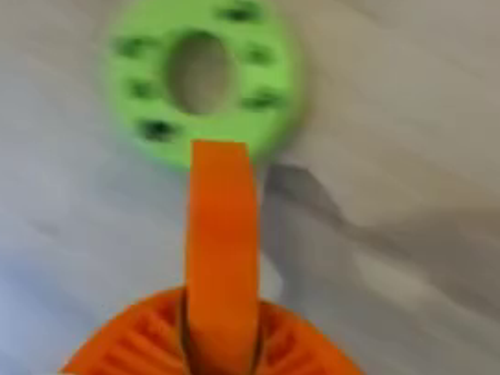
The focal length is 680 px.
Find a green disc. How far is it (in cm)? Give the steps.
Position in the image: (194, 4)
Edges: (107, 79), (299, 58)
Apparent size = √((299 - 107)² + (79 - 58)²) = 193 px
Actual size ≈ 8.9 cm
Distance = focal length · actual size / apparent size = 680 · 8.9 / 193 = 31.4 cm
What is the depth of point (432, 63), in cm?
30.7
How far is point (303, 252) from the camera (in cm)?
32.5
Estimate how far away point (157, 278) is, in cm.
34.1
